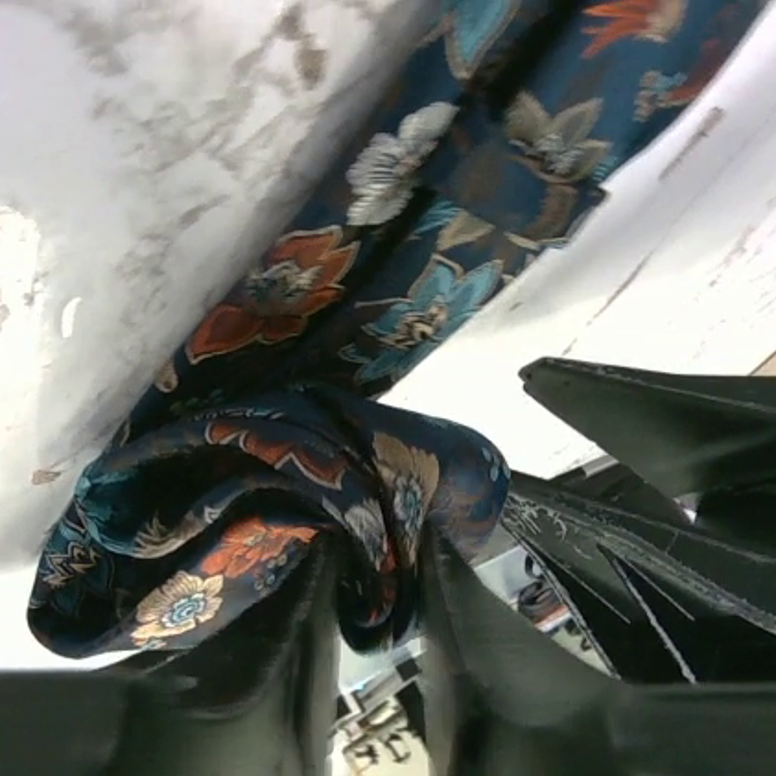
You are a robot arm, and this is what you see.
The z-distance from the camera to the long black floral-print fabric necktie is 126 millimetres.
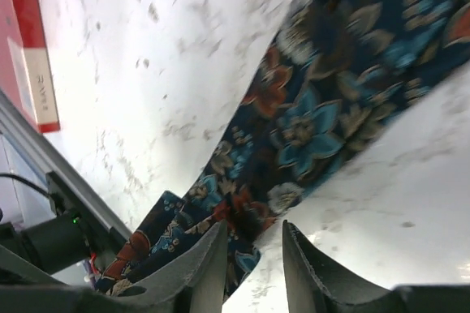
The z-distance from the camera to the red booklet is 320 millimetres.
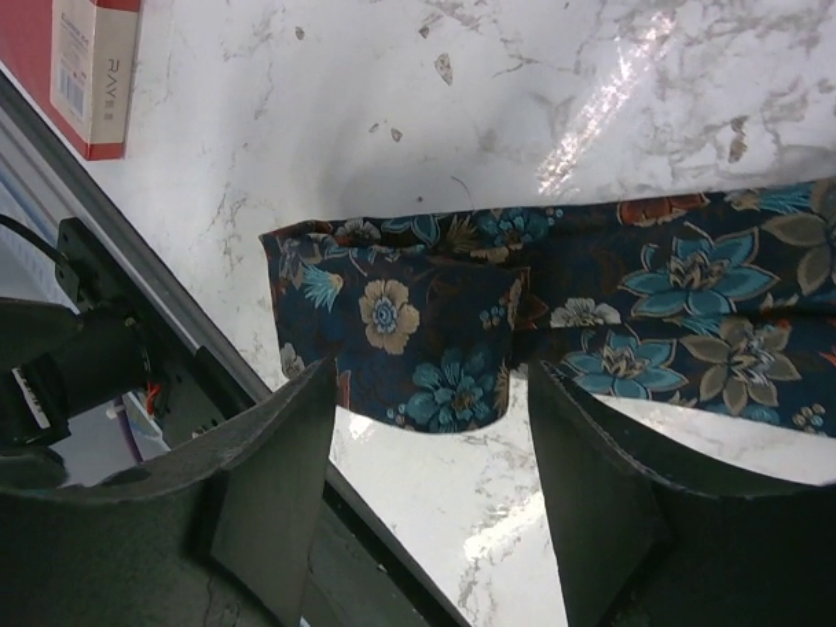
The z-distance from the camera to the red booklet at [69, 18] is 282 millimetres.
